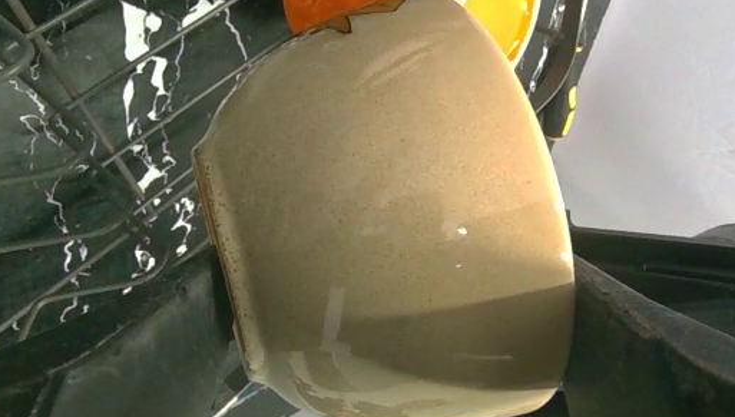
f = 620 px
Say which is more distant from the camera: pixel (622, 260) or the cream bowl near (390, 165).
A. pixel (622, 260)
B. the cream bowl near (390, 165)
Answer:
A. pixel (622, 260)
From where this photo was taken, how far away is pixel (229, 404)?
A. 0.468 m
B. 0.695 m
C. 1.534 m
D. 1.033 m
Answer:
A. 0.468 m
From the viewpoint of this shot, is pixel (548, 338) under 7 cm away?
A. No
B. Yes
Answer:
A. No
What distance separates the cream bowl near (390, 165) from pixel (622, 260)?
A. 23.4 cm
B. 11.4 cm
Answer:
B. 11.4 cm
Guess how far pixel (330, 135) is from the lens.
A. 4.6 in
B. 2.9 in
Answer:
A. 4.6 in
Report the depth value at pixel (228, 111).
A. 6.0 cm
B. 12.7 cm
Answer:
B. 12.7 cm
